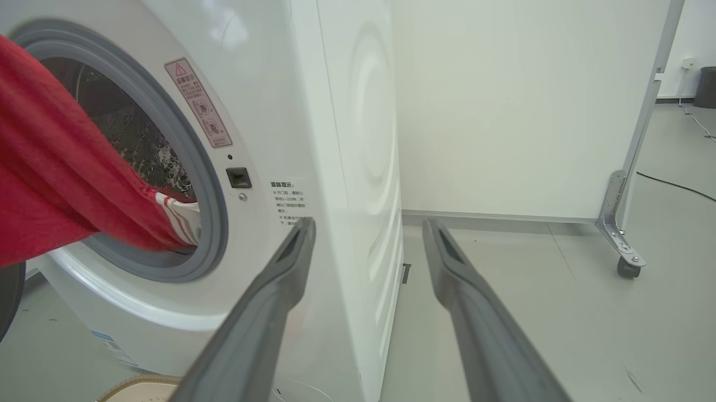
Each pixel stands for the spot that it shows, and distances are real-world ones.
* **the spot at (x=302, y=180) / the spot at (x=333, y=387) distance:** 13.4 in.
* **the spot at (x=172, y=274) / the spot at (x=242, y=319) distance:** 15.9 in.
* **range to the spot at (x=530, y=147):** 29.7 in.
* **farther from viewpoint the spot at (x=172, y=274) vs the spot at (x=302, y=180):** The spot at (x=172, y=274).
* **the spot at (x=530, y=147) distance from the spot at (x=618, y=238):** 14.2 in.
* **nearer the camera, the spot at (x=618, y=238) or the spot at (x=498, y=312):** The spot at (x=498, y=312).
* **the spot at (x=333, y=387) z distance from camera:** 16.4 in.
* **the spot at (x=242, y=319) camera range:** 2.7 in.
